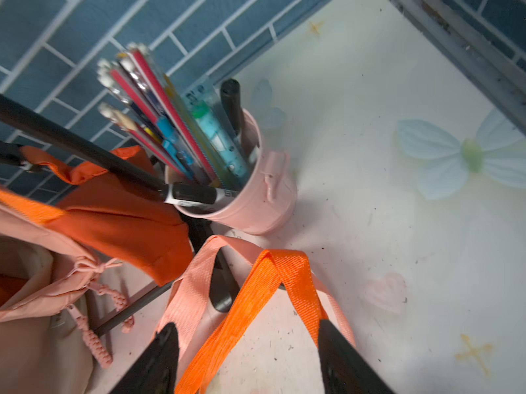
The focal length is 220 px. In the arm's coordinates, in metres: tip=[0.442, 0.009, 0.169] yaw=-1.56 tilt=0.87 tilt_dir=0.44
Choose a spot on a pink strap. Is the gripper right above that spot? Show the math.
Pink strap: pixel (193, 290)
Going straight down, the gripper lands at: (294, 308)
Offset right in the image ≈ -0.109 m
Offset up in the image ≈ 0.008 m
Image right, in the arm's axes = (cos(yaw), sin(yaw)) = (cos(-1.56), sin(-1.56)) = (0.011, -1.000)
Image up, in the arm's axes = (-sin(yaw), cos(yaw)) = (1.000, 0.011)
Move = offset right * image right + offset up * image up = -0.109 * (0.011, -1.000) + 0.008 * (1.000, 0.011) = (0.007, 0.109) m
Goal = tip + move = (0.442, 0.009) + (0.007, 0.109) = (0.449, 0.118) m
Distance to move = sqrt(0.007^2 + 0.109^2) = 0.109 m
Lined up (within 0.02 m)? 0.109 >= 0.02, so no
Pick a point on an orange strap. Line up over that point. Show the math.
Orange strap: pixel (251, 299)
Going straight down, the gripper lands at: (294, 308)
Offset right in the image ≈ -0.040 m
Offset up in the image ≈ 0.002 m
Image right, in the arm's axes = (cos(yaw), sin(yaw)) = (cos(-1.56), sin(-1.56)) = (0.011, -1.000)
Image up, in the arm's axes = (-sin(yaw), cos(yaw)) = (1.000, 0.011)
Move = offset right * image right + offset up * image up = -0.040 * (0.011, -1.000) + 0.002 * (1.000, 0.011) = (0.002, 0.040) m
Goal = tip + move = (0.442, 0.009) + (0.002, 0.040) = (0.444, 0.049) m
Distance to move = sqrt(0.002^2 + 0.040^2) = 0.040 m
Already lined up (within 0.02 m)? 0.040 >= 0.02, so no
